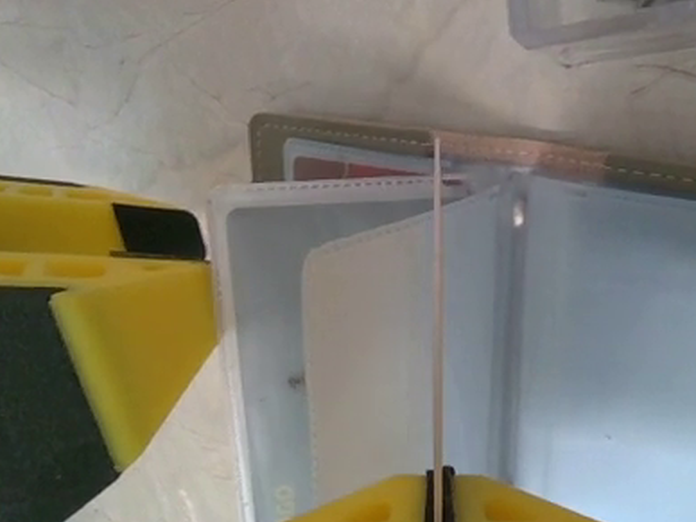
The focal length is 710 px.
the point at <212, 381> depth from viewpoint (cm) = 25.6
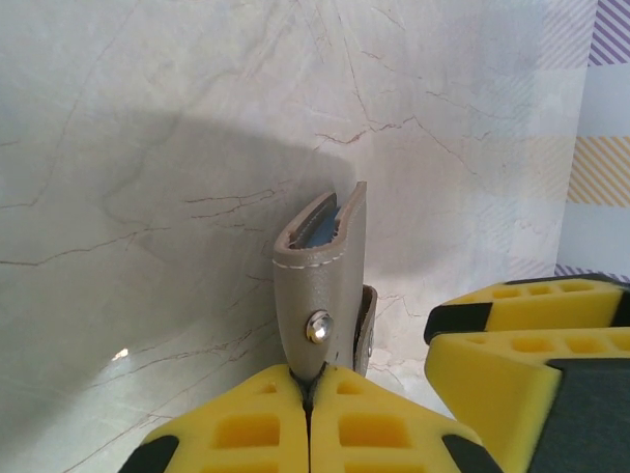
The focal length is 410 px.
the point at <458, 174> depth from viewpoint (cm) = 23.5
